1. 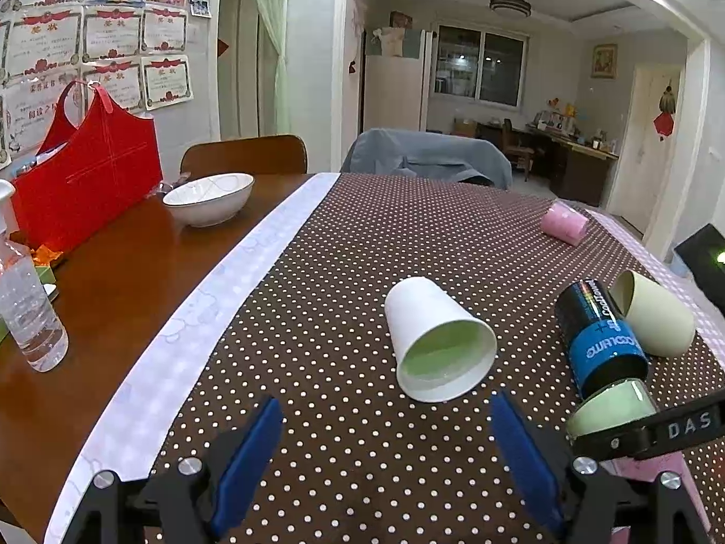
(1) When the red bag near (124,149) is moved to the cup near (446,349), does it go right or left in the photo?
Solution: right
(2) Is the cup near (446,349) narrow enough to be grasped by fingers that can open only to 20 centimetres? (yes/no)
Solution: yes
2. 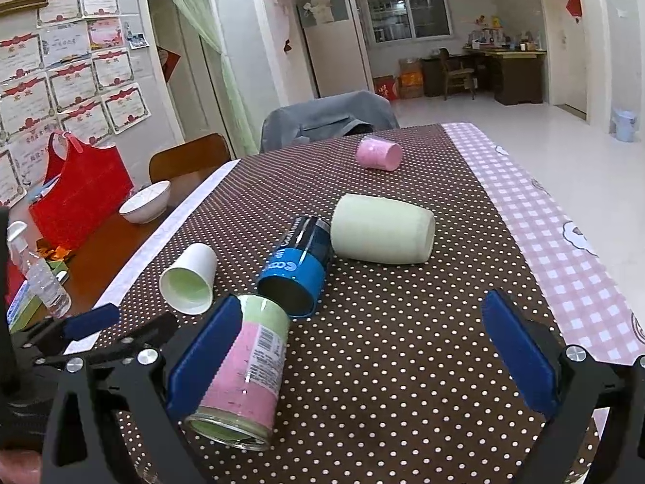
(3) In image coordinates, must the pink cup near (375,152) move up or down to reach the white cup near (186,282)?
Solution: down
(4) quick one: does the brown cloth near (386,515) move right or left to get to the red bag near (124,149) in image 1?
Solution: left
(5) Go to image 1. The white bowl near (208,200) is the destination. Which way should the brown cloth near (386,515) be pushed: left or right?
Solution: left
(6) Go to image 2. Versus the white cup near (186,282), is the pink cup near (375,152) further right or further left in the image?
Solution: right
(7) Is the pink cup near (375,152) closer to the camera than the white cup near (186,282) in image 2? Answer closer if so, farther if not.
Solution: farther
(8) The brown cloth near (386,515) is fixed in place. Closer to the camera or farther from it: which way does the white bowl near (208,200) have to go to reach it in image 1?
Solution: closer
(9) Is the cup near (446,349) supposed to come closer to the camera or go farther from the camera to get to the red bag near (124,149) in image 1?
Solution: farther
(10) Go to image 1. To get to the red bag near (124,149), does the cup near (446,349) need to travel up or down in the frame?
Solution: up
